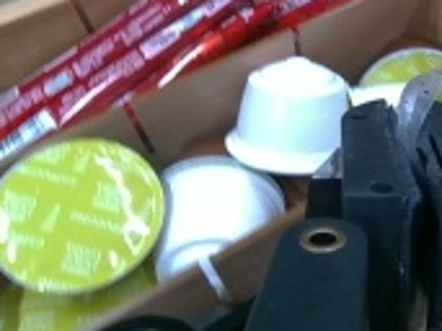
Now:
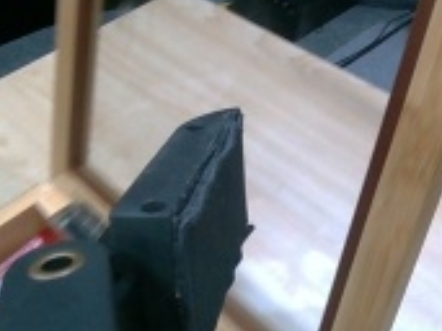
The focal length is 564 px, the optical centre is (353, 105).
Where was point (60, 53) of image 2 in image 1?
out of view
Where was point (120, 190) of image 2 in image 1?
out of view
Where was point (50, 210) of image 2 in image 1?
out of view
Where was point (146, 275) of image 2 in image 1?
on the gripper
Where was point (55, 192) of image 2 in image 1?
out of view
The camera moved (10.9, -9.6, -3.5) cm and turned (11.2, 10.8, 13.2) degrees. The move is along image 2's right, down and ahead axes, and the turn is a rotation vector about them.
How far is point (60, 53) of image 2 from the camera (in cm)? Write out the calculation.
In image 1: out of view, so can't triangulate
Depth ≈ 29.8 cm
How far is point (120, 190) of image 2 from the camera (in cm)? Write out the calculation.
In image 1: out of view, so can't triangulate
Depth ≈ 30.8 cm
